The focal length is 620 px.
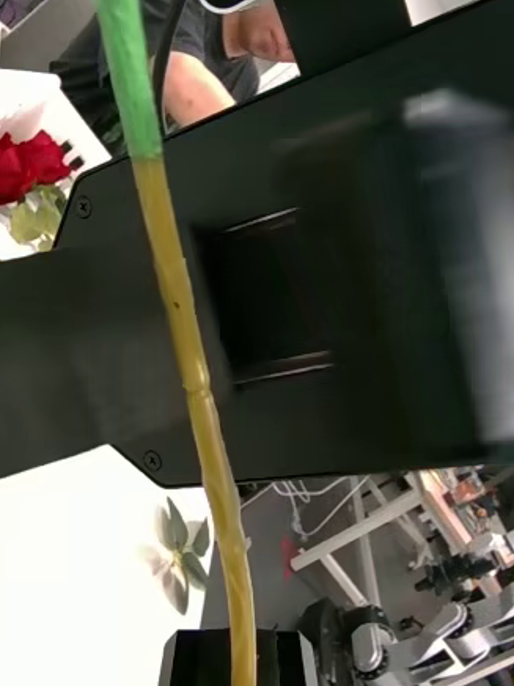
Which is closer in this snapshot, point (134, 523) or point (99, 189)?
point (99, 189)

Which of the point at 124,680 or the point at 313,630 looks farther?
the point at 313,630

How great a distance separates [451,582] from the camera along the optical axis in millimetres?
2023

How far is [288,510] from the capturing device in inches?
119.75

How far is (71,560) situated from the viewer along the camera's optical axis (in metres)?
0.496

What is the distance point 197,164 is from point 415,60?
0.124ft

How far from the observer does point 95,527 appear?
54.6 centimetres

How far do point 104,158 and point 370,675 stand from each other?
2023mm

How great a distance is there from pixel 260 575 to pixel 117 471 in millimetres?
1946

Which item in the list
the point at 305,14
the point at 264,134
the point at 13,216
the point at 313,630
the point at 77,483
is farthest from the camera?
the point at 313,630

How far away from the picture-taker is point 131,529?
59.2 centimetres

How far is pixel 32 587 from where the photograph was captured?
44.4cm

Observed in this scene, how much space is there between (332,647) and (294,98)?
95.04 inches

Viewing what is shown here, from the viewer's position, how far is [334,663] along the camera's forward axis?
7.048 ft

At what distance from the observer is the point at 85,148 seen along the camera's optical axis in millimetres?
829

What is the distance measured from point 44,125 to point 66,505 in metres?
0.535

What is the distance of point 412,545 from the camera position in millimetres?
4470

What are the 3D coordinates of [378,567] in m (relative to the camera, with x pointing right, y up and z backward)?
(0.688, -1.277, -3.524)

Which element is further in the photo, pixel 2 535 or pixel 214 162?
pixel 2 535

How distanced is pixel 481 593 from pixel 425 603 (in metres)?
1.743

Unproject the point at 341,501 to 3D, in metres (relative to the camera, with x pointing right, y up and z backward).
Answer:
(0.439, -0.821, -3.217)

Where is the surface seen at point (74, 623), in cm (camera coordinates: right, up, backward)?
(-13.8, -21.2, -46.0)

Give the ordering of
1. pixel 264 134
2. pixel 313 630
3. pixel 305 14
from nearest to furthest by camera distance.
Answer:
pixel 264 134, pixel 305 14, pixel 313 630
